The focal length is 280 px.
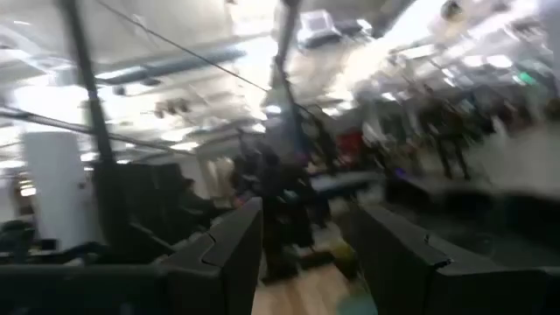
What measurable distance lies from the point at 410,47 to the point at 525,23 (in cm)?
151.4

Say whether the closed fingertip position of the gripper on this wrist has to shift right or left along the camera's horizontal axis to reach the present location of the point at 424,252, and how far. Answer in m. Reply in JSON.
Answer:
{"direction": "right", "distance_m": 0.022}

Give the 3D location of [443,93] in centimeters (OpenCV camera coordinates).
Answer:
(272.8, -111.6, 476.6)

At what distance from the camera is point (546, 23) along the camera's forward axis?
13.266 feet

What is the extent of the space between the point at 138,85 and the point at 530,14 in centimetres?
564.9

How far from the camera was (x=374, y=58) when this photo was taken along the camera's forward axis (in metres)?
4.69

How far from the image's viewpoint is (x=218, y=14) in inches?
126.20

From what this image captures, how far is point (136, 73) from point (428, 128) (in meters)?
4.57

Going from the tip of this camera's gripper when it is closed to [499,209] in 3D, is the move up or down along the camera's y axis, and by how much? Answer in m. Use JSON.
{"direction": "down", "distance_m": 0.033}

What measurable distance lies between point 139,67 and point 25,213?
2288 millimetres

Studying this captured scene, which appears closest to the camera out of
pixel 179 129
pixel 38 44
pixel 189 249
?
pixel 189 249

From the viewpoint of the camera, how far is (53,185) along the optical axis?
143.94 inches

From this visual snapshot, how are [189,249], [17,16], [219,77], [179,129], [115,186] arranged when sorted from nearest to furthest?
1. [189,249]
2. [115,186]
3. [17,16]
4. [219,77]
5. [179,129]

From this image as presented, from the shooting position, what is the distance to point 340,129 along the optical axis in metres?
5.10

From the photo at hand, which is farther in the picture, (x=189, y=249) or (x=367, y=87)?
(x=367, y=87)

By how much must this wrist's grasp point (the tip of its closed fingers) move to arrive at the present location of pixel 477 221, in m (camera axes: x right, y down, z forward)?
(0.209, 0.051, 0.208)

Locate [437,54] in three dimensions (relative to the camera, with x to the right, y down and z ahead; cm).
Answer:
(261.8, -174.9, 472.1)

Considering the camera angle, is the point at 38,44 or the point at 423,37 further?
the point at 423,37

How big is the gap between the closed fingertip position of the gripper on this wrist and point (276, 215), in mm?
632

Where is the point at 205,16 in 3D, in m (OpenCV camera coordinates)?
(-0.852, -1.611, 3.186)

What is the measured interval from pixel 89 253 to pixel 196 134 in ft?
12.97

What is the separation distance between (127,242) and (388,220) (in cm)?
79.1

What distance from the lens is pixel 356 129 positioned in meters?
5.07

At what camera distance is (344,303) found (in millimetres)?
546

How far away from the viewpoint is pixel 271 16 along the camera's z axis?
11.039 ft

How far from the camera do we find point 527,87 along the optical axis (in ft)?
14.92
